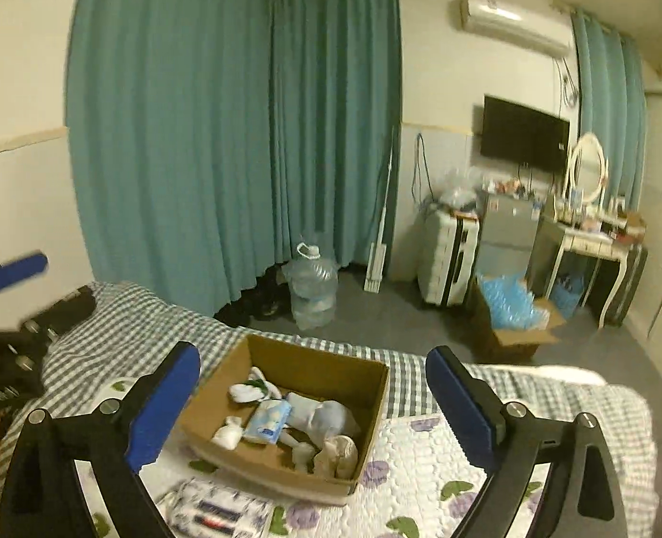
I'm trying to figure out if the cream crumpled cloth at (338,454) or the tissue pack at (269,420) is closer to the camera. Which?

cream crumpled cloth

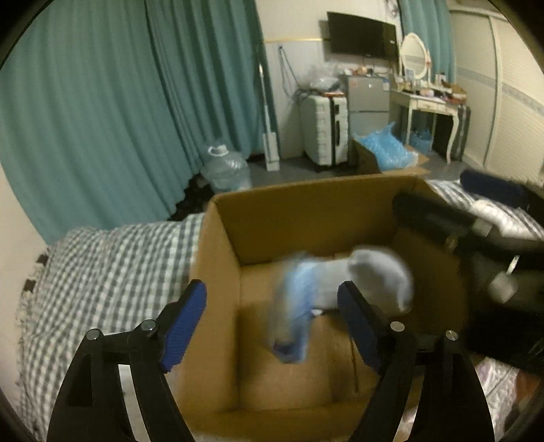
I'm trying to figure out if the grey checked blanket at (102,272) or the open cardboard box at (221,258) is closer to the camera. Which?

open cardboard box

